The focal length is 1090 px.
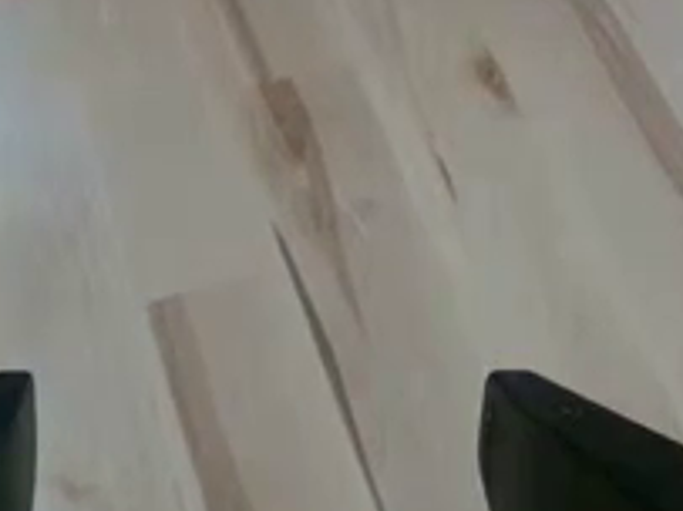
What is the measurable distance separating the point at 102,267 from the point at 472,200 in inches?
4.48

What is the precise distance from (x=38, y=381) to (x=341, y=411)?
86 millimetres

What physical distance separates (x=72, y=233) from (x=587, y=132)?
16.3 cm

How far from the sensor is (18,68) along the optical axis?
0.354m

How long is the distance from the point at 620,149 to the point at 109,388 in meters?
0.173

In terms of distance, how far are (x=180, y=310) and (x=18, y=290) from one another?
4.9 cm

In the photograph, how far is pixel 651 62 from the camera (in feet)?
1.209

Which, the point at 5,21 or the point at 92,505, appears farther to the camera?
the point at 5,21

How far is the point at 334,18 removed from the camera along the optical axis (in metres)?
0.370

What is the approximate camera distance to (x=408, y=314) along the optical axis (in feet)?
1.060

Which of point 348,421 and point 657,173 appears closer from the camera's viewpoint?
point 348,421

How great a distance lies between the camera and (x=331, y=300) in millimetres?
324

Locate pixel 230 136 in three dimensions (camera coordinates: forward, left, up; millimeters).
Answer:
(347, 36, 38)

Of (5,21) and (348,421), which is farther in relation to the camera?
(5,21)

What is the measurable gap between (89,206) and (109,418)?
0.226 feet

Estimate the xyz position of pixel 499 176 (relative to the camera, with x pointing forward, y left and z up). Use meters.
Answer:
(0.346, -0.047, 0.024)

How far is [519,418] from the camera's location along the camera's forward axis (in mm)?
101

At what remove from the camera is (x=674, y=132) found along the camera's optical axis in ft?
1.170

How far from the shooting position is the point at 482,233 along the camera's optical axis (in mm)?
337

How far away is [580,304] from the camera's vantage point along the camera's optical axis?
1.077 feet

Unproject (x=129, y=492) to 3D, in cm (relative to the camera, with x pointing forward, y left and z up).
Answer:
(29.4, 5.8, -6.4)
